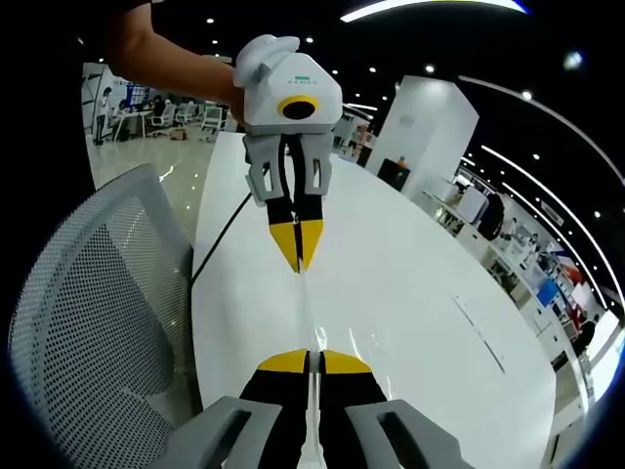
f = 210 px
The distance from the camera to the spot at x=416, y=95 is 206 centimeters.
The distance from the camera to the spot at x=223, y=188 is 51 centimeters.
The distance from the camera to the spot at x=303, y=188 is 18 centimeters.
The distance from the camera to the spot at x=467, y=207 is 186 centimeters.
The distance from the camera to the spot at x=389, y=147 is 262 centimeters.
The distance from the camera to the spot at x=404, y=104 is 227 centimeters.
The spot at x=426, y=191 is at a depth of 247 centimeters.
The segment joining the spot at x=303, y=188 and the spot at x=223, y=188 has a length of 42 centimeters.
